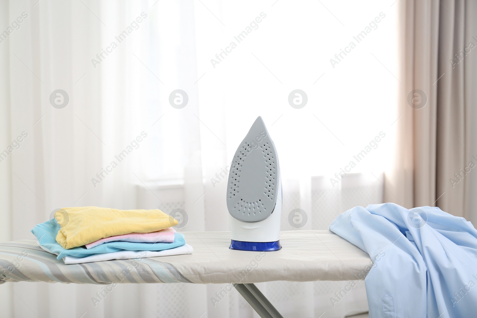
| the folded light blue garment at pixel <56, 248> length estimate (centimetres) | 30.6 |
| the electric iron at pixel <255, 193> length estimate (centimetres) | 29.2 |
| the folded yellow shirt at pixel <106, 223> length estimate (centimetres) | 24.5 |
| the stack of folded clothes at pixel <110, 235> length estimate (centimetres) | 31.9 |
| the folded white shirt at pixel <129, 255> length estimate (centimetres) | 30.5 |
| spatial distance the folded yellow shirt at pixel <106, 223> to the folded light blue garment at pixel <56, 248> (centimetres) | 10.8 |
